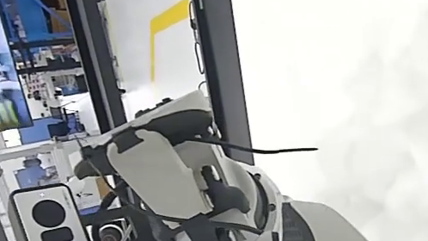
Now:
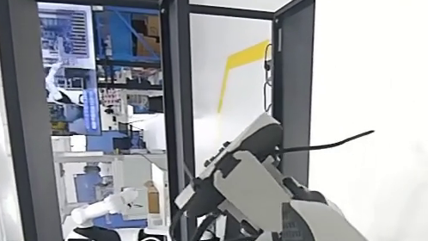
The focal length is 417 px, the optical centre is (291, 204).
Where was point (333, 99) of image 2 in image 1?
[263, 60]
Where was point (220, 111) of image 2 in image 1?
[154, 79]
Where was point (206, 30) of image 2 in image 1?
out of view
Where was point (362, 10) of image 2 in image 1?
out of view
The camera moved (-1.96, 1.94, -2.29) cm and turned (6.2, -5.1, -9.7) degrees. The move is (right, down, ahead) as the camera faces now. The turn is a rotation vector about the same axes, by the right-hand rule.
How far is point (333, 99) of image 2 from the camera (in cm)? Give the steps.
Match in image 1: (263, 60)
Lens distortion: small
Corrected for the turn = (263, 60) rotated by (-6.2, 5.1, 9.7) degrees = (320, 109)
Parallax in x = 320 - 333 = -13 px
Pixels from centre = 320 - 291 = 29 px
Depth = (focal length · move right - pixels from centre · move ahead) / parallax = (417 · (-1.96) - 29 · (-2.29)) / (-13) = (-817.32 - (-66.41)) / (-13) = -750.91 / (-13) = 57.8 cm
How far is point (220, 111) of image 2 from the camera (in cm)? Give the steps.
Match in image 1: (154, 79)
Lens distortion: small
Corrected for the turn = (154, 79) rotated by (-6.2, 5.1, 9.7) degrees = (215, 112)
Parallax in x = 215 - 220 = -5 px, too small to triangulate
Estimated depth ≈ 327.8 cm
